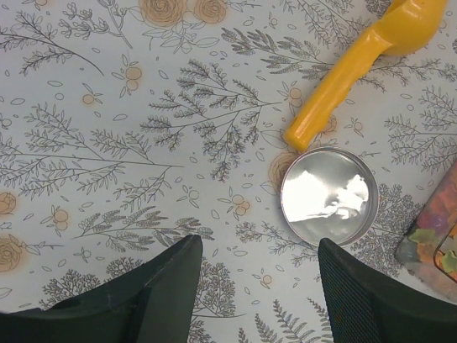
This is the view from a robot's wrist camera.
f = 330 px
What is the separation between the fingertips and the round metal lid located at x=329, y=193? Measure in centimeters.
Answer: About 15.7 centimetres
